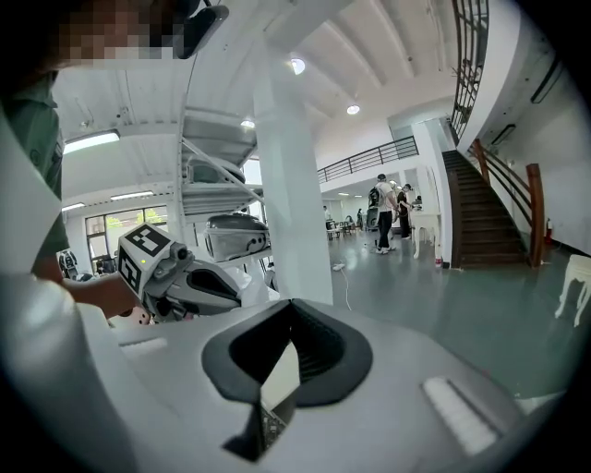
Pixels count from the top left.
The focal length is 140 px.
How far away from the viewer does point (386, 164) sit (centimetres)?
Roughly 477 centimetres from the viewpoint.
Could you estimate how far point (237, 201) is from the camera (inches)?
Around 47 inches.
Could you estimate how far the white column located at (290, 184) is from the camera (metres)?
Roughly 0.64 metres from the viewpoint.
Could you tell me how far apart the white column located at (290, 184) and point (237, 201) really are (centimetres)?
Just about 75 centimetres.
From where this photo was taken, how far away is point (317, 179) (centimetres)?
Approximately 76 centimetres.
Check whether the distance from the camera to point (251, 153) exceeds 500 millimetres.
Yes
